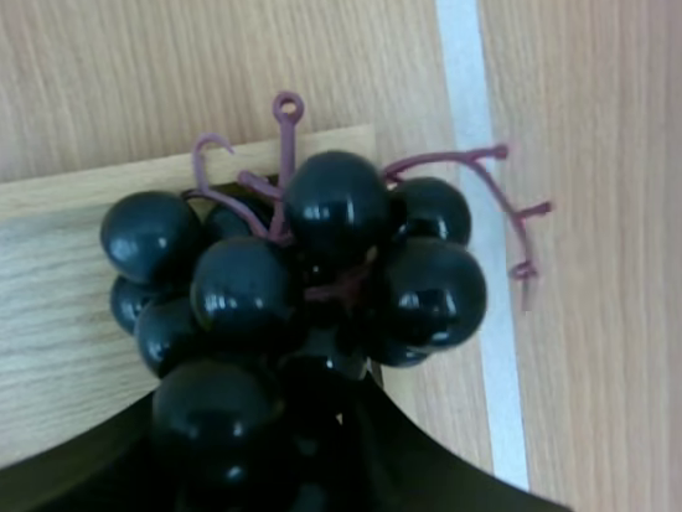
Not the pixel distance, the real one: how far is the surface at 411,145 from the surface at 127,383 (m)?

0.104 meters.

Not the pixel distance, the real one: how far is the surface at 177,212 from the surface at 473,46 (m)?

0.095 meters.

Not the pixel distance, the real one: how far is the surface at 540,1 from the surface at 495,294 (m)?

0.086 meters.

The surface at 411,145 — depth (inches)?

5.4 inches.

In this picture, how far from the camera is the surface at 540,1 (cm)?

13.6 centimeters.

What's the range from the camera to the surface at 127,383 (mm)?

131 millimeters.

